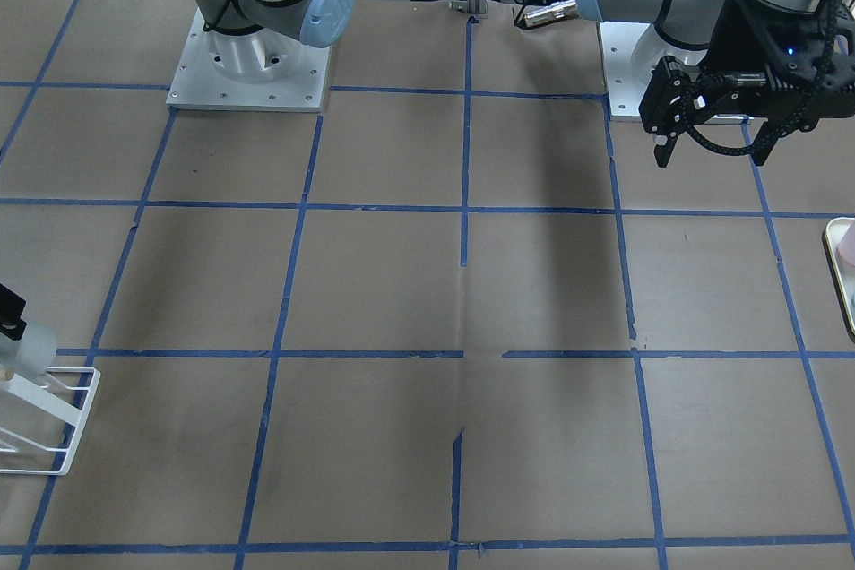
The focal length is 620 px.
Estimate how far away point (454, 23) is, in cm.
116.5
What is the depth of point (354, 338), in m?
0.861
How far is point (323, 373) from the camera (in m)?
0.830
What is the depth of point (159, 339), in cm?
84.0
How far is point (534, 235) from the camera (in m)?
0.950
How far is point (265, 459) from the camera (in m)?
0.770
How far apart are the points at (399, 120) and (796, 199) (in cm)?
66.3
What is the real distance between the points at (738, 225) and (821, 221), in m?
0.135
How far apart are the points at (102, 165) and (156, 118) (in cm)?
11.5
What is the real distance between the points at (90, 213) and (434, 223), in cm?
51.3
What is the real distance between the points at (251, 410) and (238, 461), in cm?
6.3
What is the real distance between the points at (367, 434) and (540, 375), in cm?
23.8
